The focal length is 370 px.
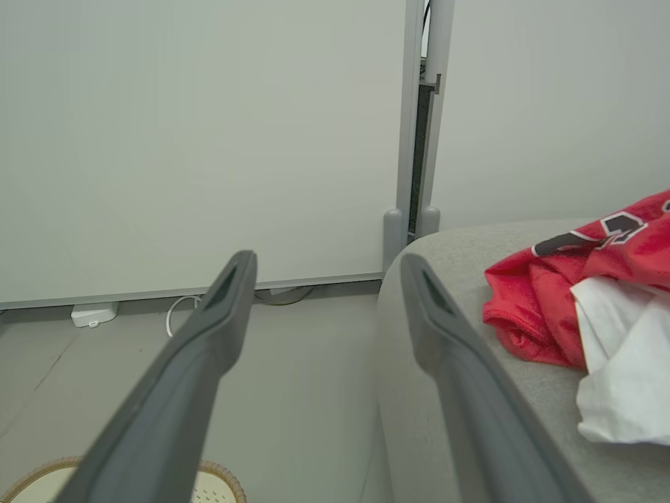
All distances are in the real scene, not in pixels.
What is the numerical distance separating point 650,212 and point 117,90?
28.77 inches

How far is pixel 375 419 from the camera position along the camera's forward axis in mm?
633

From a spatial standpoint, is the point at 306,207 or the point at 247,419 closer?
the point at 247,419

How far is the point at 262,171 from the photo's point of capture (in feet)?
2.30

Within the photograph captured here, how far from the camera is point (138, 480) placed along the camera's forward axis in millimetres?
54

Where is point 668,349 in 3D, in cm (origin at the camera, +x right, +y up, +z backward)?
(19.5, -5.8, -20.7)

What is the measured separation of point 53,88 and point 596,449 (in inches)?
32.94

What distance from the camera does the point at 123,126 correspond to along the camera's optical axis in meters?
0.63

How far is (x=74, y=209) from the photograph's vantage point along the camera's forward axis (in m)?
0.71

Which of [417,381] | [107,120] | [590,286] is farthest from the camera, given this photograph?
[107,120]

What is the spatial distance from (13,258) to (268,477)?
2.305 ft

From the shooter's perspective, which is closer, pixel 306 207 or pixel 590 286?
pixel 590 286

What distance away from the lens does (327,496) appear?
1.747ft

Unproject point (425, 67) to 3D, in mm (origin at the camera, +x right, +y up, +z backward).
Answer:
(159, 323, -633)

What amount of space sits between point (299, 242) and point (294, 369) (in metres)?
0.26

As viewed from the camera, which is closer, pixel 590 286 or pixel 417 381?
pixel 590 286

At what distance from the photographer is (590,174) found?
75.6 centimetres

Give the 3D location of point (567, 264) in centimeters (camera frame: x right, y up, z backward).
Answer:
(19.0, -1.1, -29.6)

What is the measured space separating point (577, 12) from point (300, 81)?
479mm

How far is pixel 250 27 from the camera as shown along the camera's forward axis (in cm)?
57.0

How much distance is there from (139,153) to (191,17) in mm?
254

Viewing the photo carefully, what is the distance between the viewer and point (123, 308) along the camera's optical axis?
0.90 m

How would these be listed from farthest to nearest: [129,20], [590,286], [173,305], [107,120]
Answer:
1. [173,305]
2. [107,120]
3. [129,20]
4. [590,286]
